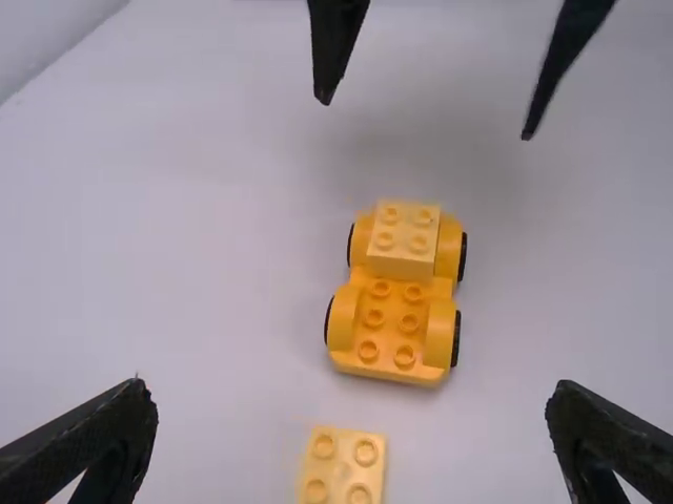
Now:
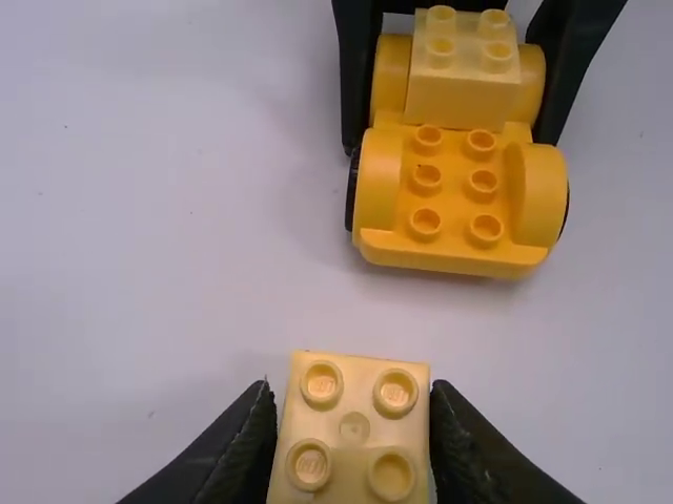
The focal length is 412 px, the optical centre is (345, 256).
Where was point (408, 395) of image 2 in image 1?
[372, 453]
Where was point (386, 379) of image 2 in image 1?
[360, 444]
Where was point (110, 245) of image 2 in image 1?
[202, 347]
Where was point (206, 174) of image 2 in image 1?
[261, 297]
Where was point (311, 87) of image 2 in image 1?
[333, 229]
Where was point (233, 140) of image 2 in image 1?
[279, 271]
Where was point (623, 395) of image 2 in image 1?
[527, 458]
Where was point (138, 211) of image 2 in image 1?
[218, 324]
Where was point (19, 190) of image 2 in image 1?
[146, 308]
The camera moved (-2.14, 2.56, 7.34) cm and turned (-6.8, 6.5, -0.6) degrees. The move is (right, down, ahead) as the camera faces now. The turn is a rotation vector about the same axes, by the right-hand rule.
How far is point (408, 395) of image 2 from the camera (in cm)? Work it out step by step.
Same point in image 1: (372, 453)
Lens distortion: small
Corrected for the turn = (372, 453) rotated by (6.8, -6.5, 0.6) degrees = (323, 396)
Shift in x = 323 - 408 = -85 px
Pixels from centre = 323 - 345 = -22 px
Depth = (focal length * move right - pixels from centre * move ahead) / shift = (412 * (-2.14) - (-22) * 7.34) / (-85) = (-881.68 - (-161.48)) / (-85) = -720.2 / (-85) = 8.5 cm
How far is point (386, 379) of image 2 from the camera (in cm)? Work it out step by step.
Same point in image 1: (360, 444)
Lens distortion: small
Corrected for the turn = (360, 444) rotated by (6.8, -6.5, 0.6) degrees = (312, 388)
Shift in x = 312 - 386 = -74 px
Pixels from centre = 312 - 345 = -33 px
Depth = (focal length * move right - pixels from centre * move ahead) / shift = (412 * (-2.14) - (-33) * 7.34) / (-74) = (-881.68 - (-242.22)) / (-74) = -639.46 / (-74) = 8.6 cm
